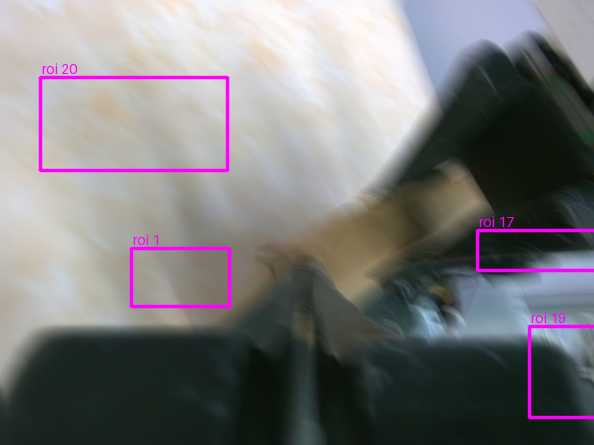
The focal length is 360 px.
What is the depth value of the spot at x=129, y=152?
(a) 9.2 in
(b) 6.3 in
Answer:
a
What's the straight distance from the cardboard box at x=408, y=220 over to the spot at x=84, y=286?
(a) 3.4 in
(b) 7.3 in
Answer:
b
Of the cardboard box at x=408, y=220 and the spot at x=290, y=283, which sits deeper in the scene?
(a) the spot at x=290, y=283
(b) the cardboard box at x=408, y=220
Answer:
b
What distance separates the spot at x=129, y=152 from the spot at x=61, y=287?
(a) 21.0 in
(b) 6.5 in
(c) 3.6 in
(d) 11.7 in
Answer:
c
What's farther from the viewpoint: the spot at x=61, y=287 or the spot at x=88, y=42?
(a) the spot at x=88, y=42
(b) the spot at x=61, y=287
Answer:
a
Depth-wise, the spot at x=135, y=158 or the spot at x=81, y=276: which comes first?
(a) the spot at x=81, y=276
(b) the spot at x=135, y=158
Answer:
a
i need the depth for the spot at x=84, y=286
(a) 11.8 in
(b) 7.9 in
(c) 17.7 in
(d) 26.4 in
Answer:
b
